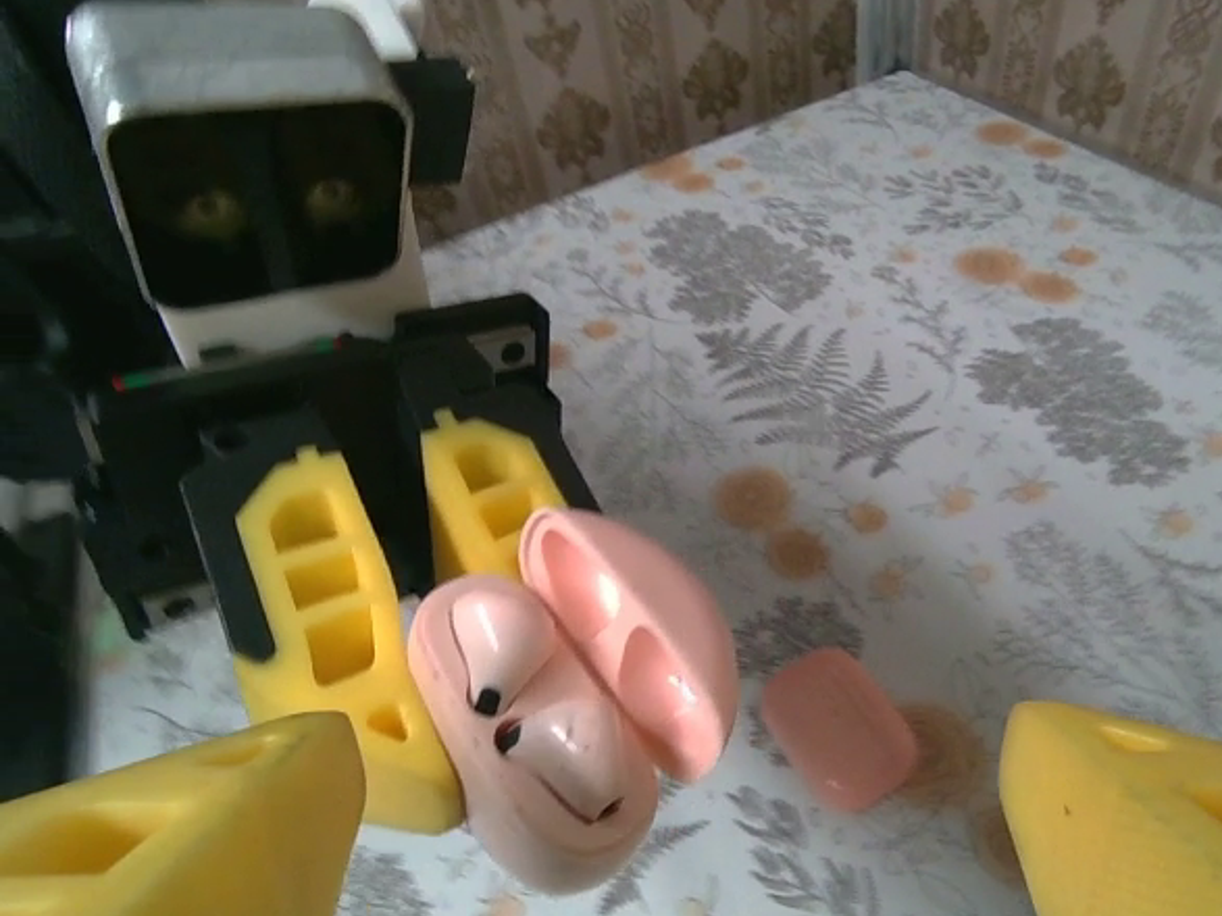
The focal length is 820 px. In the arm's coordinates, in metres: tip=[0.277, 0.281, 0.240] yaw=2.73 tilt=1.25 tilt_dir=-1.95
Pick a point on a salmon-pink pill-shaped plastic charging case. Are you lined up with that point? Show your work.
Salmon-pink pill-shaped plastic charging case: pixel (646, 650)
Going straight down, the gripper lands: below the picture
Gap right in the picture ≈ -0.006 m
Gap up in the picture ≈ 0.021 m
Picture right, in the arm's axes = (cos(yaw), sin(yaw)) = (cos(2.73), sin(2.73)) = (-0.916, 0.400)
Picture up, in the arm's axes = (-sin(yaw), cos(yaw)) = (-0.400, -0.916)
Move = gap right × picture right + gap up × picture up = -0.006 × (-0.916, 0.400) + 0.021 × (-0.400, -0.916) = (-0.003, -0.022) m
Target = tip + move = (0.277, 0.281) + (-0.003, -0.022) = (0.274, 0.259) m
Length of the move = √((-0.003)² + (-0.022)²) = 0.022 m
Lined up (within 0.02 m)? 0.022 ≥ 0.02, so no
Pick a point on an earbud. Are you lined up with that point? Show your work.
Earbud: pixel (506, 633)
Going straight down, the gripper lands: below the picture
Gap right in the picture ≈ -0.025 m
Gap up in the picture ≈ 0.023 m
Picture right, in the arm's axes = (cos(yaw), sin(yaw)) = (cos(2.73), sin(2.73)) = (-0.916, 0.400)
Picture up, in the arm's axes = (-sin(yaw), cos(yaw)) = (-0.400, -0.916)
Move = gap right × picture right + gap up × picture up = -0.025 × (-0.916, 0.400) + 0.023 × (-0.400, -0.916) = (0.014, -0.031) m
Target = tip + move = (0.277, 0.281) + (0.014, -0.031) = (0.291, 0.250) m
Length of the move = √(0.014² + (-0.031)²) = 0.034 m
Lined up (within 0.02 m)? 0.034 ≥ 0.02, so no
